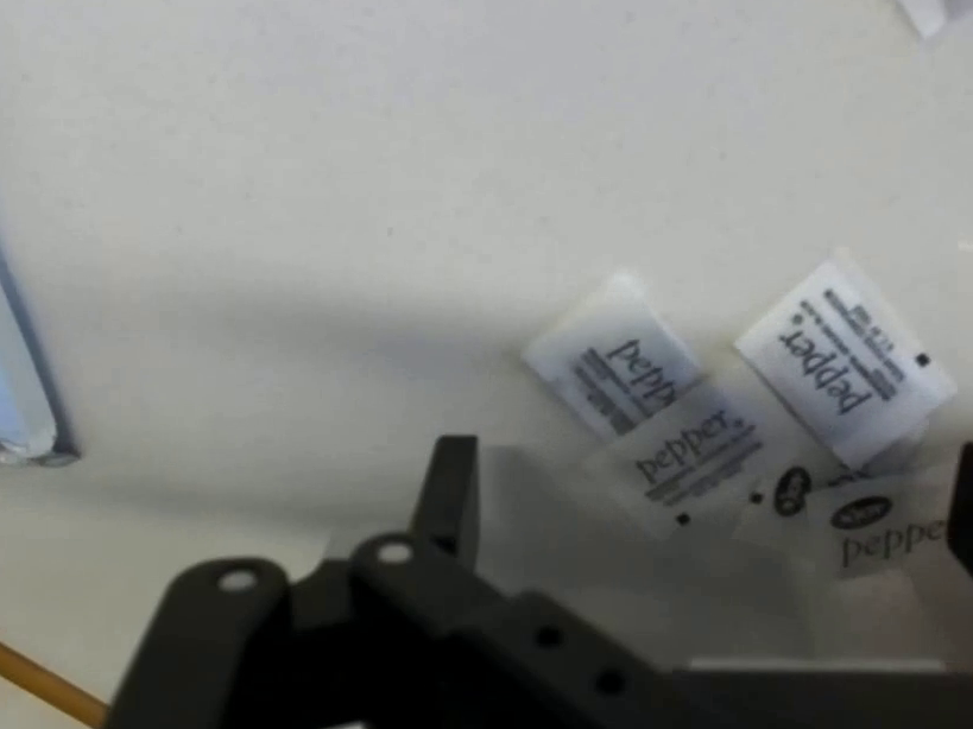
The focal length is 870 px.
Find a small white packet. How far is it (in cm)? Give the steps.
Position in the image: (832, 349)
Edge pixels: (795, 412), (898, 320)
Apparent size = √((898 - 795)² + (412 - 320)²) = 138 px
Physical size ≈ 2.6 cm
Distance = focal length · physical size / apparent size = 870 · 2.6 / 138 = 16.4 cm
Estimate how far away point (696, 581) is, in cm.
19.2
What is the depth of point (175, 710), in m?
0.086
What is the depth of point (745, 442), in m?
0.174
